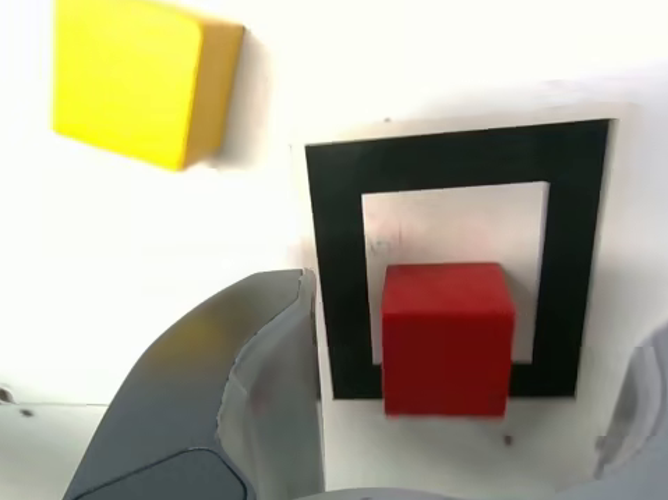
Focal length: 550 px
[INFO] the red cube breadth: 3.9 centimetres.
[INFO] closest to lens, the red cube or the yellow block: The yellow block.
[INFO] straight-line distance the red cube at column 446, row 314 to the yellow block at column 144, row 66: 11.0 centimetres.
